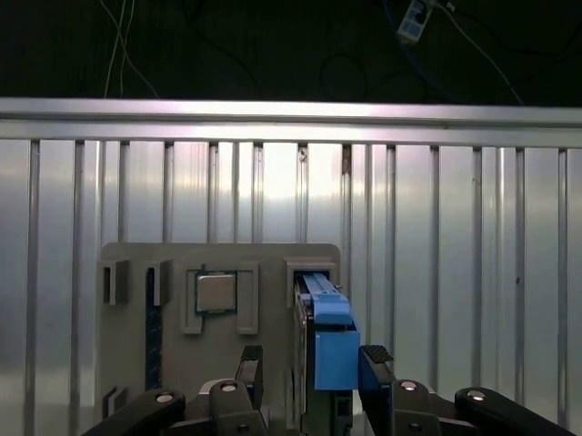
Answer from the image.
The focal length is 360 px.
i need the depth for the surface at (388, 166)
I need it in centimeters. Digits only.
32.9
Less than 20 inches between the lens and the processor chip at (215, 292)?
Yes
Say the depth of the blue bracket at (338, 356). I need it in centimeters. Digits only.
16.2
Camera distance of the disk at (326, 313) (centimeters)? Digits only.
16.4
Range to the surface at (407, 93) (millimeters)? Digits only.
1172
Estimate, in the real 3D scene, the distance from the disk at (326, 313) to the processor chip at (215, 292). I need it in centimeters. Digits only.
16.0
